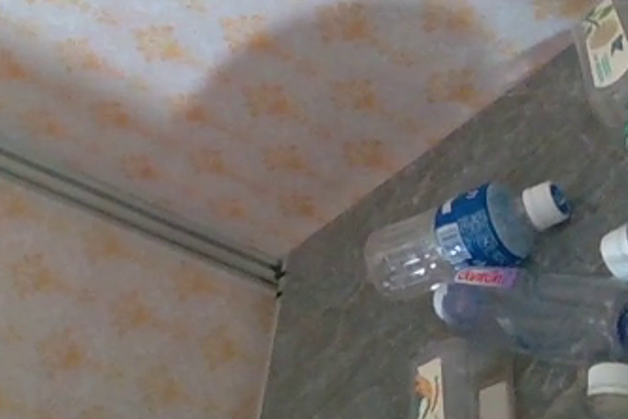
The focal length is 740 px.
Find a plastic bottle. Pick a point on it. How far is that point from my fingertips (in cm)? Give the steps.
Where the fingertips would meet: pixel (317, 395), depth ≈ 9.3 cm
Plastic bottle: pixel (481, 233), depth ≈ 53.4 cm
Ahead = object depth - fingertip depth = 53.4 - 9.3 = 44.1 cm
Right of the fingertips ≈ 12.0 cm
Down from the fingertips ≈ 4.8 cm
Straight-line distance = √(ahead² + right² + down²) = √(44.1² + 12.0² + 4.8²) = 46.0 cm
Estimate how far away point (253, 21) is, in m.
0.679
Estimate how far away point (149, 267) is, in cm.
93.4
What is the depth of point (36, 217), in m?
0.887
